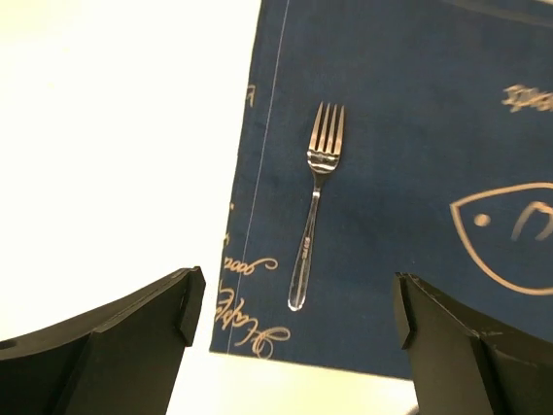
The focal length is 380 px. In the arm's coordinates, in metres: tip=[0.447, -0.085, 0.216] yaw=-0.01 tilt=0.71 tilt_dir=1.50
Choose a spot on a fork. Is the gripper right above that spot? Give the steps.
Fork: at (309, 233)
Spot straight below the gripper: (294, 216)
Offset right in the picture ~ 0.013 m
Offset up in the picture ~ -0.016 m
Picture right, in the arm's axes = (cos(yaw), sin(yaw)) = (cos(-0.01), sin(-0.01)) = (1.000, -0.010)
Picture up, in the arm's axes = (-sin(yaw), cos(yaw)) = (0.010, 1.000)
Move = offset right * picture right + offset up * picture up = 0.013 * (1.000, -0.010) + (-0.016) * (0.010, 1.000) = (0.013, -0.016) m
New position = tip + move = (0.447, -0.085) + (0.013, -0.016) = (0.460, -0.101) m
Length of the move = sqrt(0.013**2 + (-0.016)**2) = 0.021 m
Lined up (within 0.02 m)? 0.021 >= 0.02, so no
